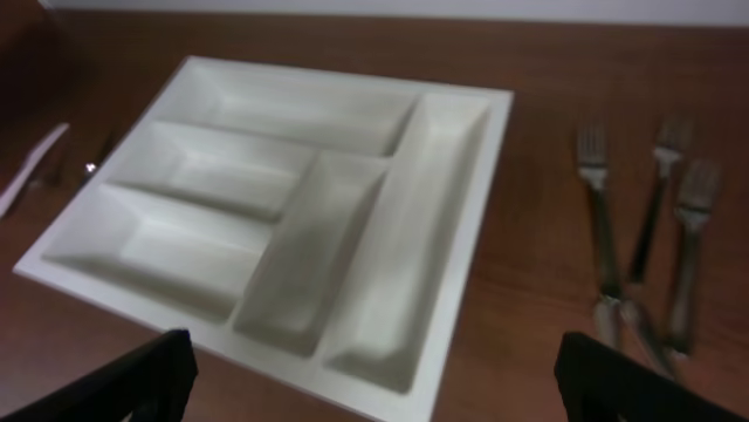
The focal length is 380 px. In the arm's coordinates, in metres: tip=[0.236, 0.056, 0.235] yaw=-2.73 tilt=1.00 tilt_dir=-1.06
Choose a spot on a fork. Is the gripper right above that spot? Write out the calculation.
Fork: pixel (698, 189)
Spot straight below the gripper: (414, 413)
Error right in the picture: about 0.278 m
Error up in the picture: about 0.191 m
Picture right, in the arm's axes = (cos(yaw), sin(yaw)) = (cos(-2.73), sin(-2.73)) = (-0.916, -0.400)
Picture up, in the arm's axes = (-sin(yaw), cos(yaw)) = (0.400, -0.916)
Move = error right * picture right + error up * picture up = 0.278 * (-0.916, -0.400) + 0.191 * (0.400, -0.916) = (-0.178, -0.286) m
New position = tip + move = (0.236, 0.056) + (-0.178, -0.286) = (0.058, -0.230) m
Distance to move = sqrt((-0.178)^2 + (-0.286)^2) = 0.337 m
Lined up (within 0.02 m)? 0.337 >= 0.02, so no
